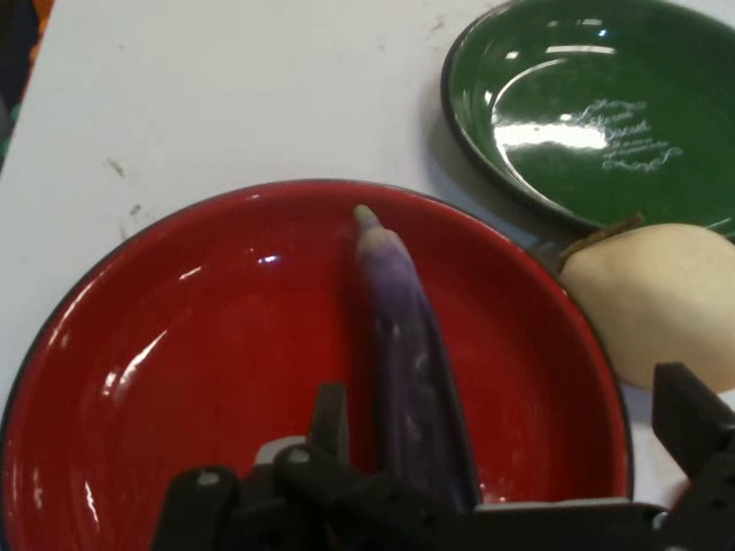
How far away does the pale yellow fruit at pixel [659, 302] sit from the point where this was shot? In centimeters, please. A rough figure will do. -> approx. 29 centimeters
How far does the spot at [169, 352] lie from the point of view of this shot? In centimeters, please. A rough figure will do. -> approx. 32 centimeters
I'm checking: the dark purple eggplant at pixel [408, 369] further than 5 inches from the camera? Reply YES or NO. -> YES
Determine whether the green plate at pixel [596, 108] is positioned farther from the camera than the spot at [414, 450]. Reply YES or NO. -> YES
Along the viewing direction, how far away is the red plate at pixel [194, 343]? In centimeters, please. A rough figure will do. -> approx. 33 centimeters
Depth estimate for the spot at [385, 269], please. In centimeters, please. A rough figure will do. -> approx. 32 centimeters
